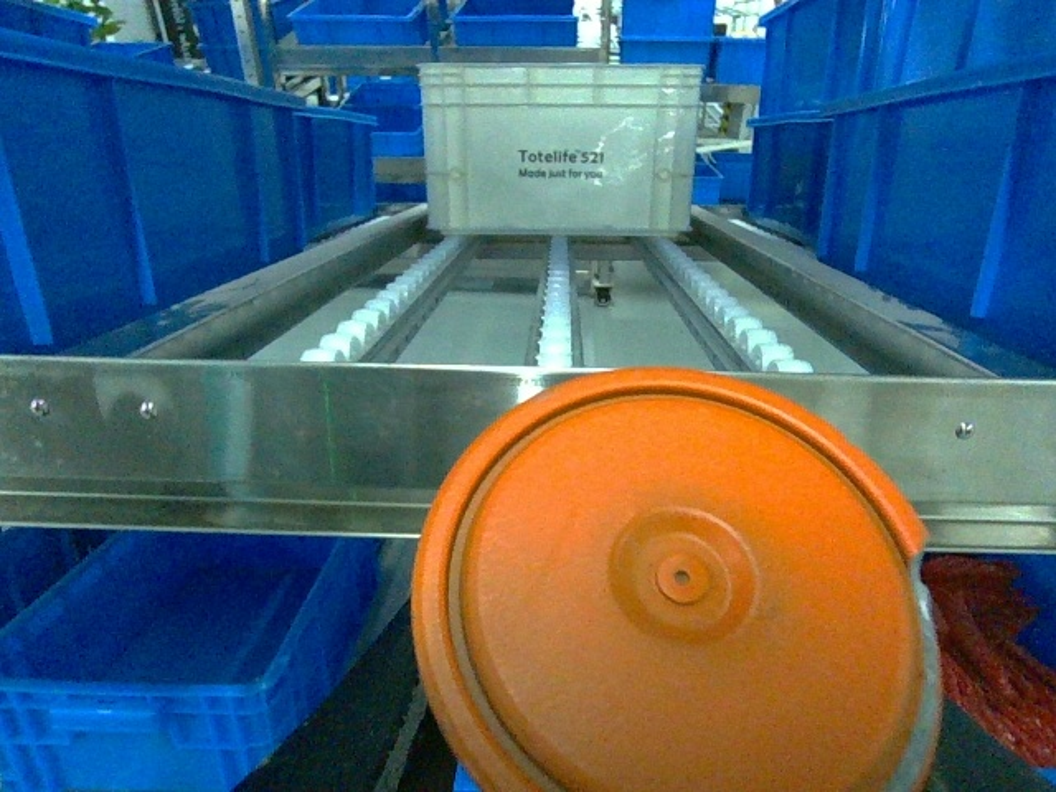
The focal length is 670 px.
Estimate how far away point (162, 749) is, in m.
0.65
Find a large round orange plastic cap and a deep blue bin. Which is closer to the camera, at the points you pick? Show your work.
Large round orange plastic cap: pixel (665, 603), depth ≈ 6.3 cm
Deep blue bin: pixel (977, 174), depth ≈ 44.1 cm
Compare the depths: 6.3 < 44.1
Answer: large round orange plastic cap
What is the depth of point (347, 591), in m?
0.87
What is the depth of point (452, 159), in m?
0.91
